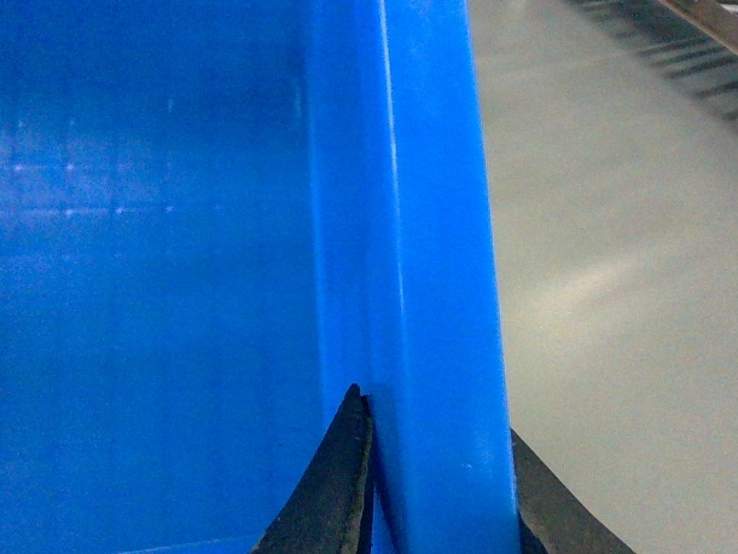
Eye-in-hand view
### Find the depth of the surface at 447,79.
The camera is 7.4 cm from the surface at 447,79.

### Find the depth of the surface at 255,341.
The camera is 21.8 cm from the surface at 255,341.

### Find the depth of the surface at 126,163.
The camera is 22.4 cm from the surface at 126,163.

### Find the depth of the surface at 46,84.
The camera is 23.9 cm from the surface at 46,84.

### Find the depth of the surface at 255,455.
The camera is 20.4 cm from the surface at 255,455.

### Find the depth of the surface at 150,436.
The camera is 20.5 cm from the surface at 150,436.

